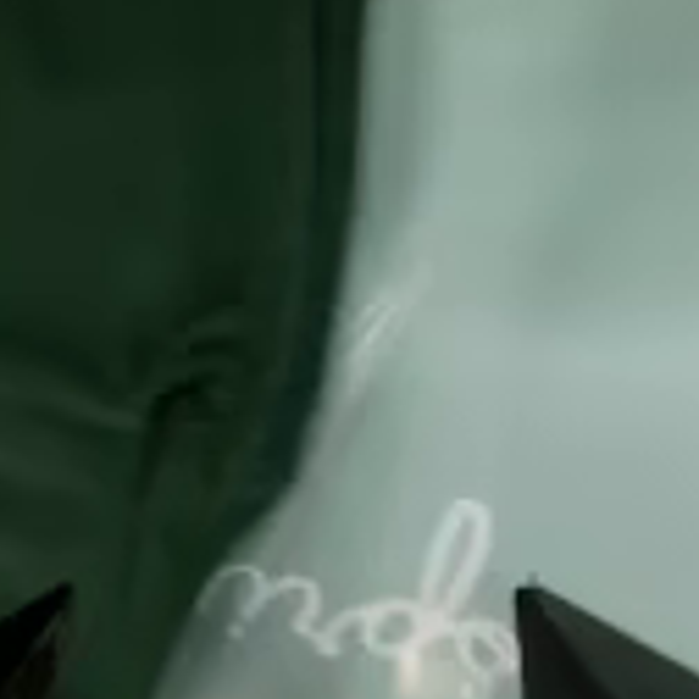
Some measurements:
The estimated depth of the point at (x=418, y=13) from the camera is 0.18 m.
The point at (x=424, y=568) has a depth from the camera of 0.24 m.
The vector from the point at (x=418, y=13) to the point at (x=124, y=196) has a length of 0.07 m.
Of the point at (x=91, y=513) and the point at (x=613, y=391), the camera is farther from the point at (x=91, y=513).
Comparing the point at (x=335, y=152) and the point at (x=124, y=479), the more distant object is the point at (x=124, y=479).
Measured from the camera, the point at (x=124, y=196) is 0.22 m away.
